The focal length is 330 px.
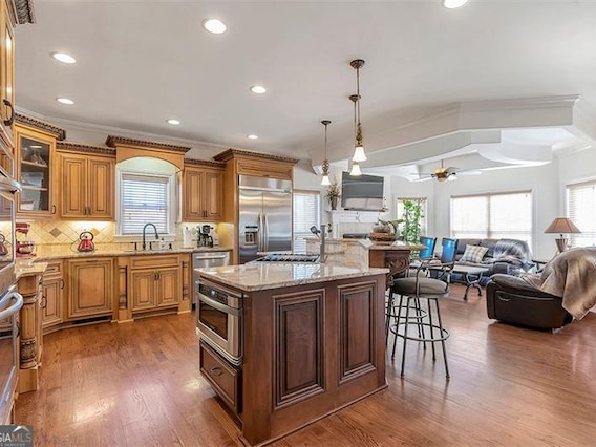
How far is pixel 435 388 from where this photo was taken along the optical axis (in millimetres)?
2479

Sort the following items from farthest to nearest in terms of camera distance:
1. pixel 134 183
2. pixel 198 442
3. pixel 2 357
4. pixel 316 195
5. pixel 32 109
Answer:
pixel 316 195, pixel 134 183, pixel 32 109, pixel 198 442, pixel 2 357

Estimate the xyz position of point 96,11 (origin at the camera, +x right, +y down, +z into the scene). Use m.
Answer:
(-1.36, -1.43, 2.22)

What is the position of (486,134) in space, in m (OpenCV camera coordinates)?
(2.46, -1.15, 4.20)

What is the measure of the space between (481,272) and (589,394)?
3828 mm

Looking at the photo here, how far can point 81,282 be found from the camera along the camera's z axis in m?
4.02

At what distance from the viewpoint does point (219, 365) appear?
7.13 ft

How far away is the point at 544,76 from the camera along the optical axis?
10.0ft

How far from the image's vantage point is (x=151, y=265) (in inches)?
175

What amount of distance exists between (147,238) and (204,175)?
1.31m

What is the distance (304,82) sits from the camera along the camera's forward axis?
3.26 meters

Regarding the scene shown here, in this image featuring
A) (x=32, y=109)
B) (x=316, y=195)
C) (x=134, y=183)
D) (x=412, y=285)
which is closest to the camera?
(x=412, y=285)

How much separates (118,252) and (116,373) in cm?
191

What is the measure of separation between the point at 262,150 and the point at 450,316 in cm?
423

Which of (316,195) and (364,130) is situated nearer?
(364,130)

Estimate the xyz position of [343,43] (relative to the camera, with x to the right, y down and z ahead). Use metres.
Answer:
(0.36, -1.41, 2.54)

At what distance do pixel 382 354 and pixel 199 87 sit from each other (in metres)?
3.07

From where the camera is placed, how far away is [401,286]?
289cm

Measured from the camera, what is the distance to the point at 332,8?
2.14 m

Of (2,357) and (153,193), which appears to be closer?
(2,357)

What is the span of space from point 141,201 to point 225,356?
3.68 meters

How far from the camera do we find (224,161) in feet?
17.9

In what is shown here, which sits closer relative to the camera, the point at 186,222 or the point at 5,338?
the point at 5,338
